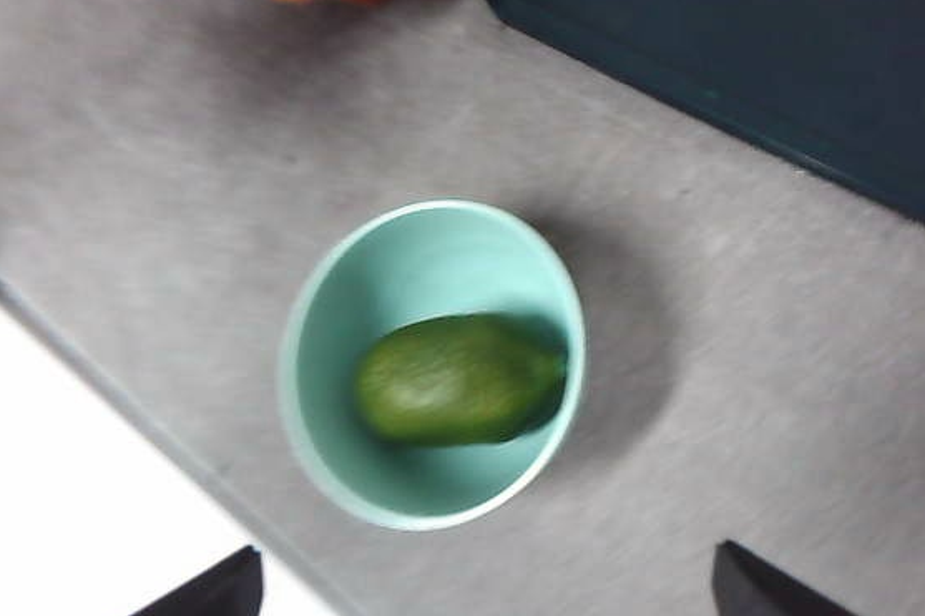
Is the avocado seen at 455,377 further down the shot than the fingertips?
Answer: No.
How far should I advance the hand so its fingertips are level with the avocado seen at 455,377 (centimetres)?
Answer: 15.9 cm along the approach axis.
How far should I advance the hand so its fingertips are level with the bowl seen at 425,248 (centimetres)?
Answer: 20.2 cm along the approach axis.
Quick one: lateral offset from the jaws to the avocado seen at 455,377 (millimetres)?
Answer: That's 12 mm left.
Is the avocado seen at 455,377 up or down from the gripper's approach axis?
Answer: For pointing at the avocado seen at 455,377, the required vertical shift in the gripper frame is down.
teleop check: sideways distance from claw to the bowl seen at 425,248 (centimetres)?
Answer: 2.5 cm left to line up with the bowl seen at 425,248.
